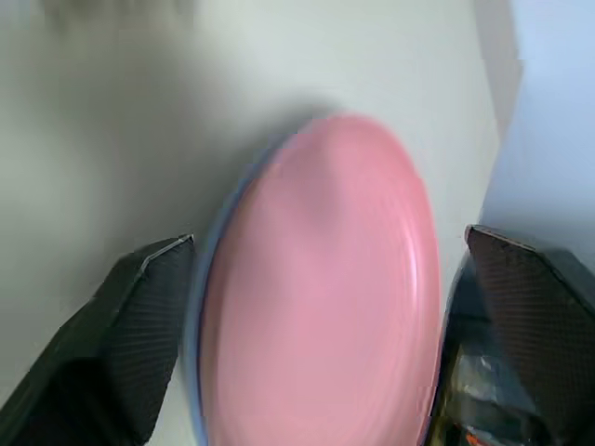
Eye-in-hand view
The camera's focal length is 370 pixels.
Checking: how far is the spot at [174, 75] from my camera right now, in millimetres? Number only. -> 127
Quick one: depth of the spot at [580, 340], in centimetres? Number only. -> 6.3
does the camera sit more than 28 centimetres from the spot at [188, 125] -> No.
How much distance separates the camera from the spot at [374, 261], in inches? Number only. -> 8.9
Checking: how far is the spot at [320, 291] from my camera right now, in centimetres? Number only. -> 18.0
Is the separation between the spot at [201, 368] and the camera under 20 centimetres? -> Yes.
